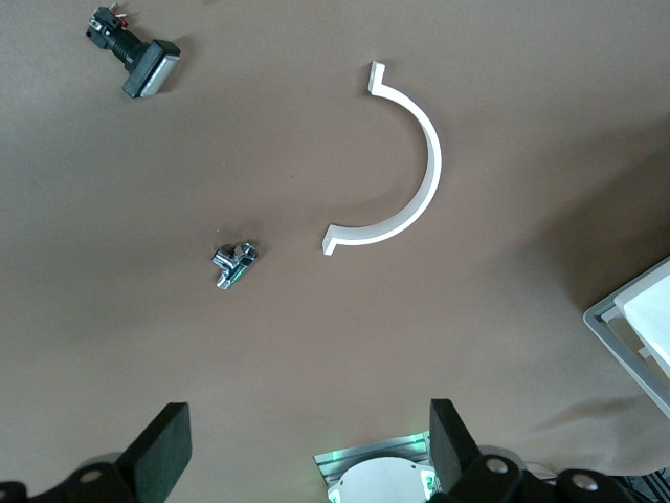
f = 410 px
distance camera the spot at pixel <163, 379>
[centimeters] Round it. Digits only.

53

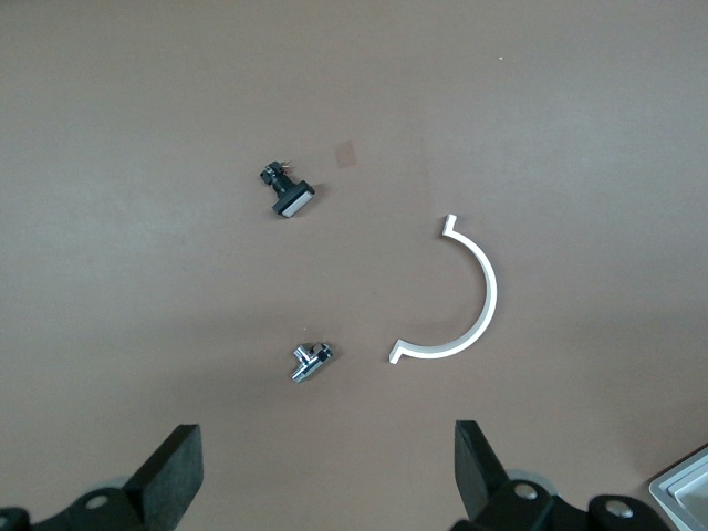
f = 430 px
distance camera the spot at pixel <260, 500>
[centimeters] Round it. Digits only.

57

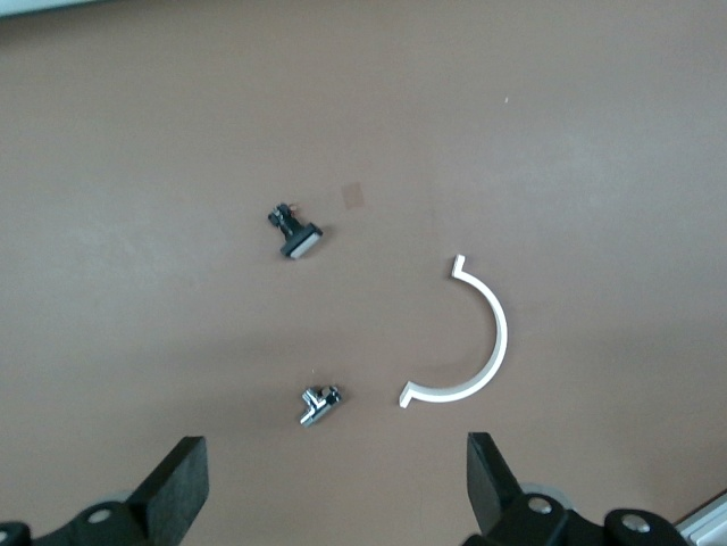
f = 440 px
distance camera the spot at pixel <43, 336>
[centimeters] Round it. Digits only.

57

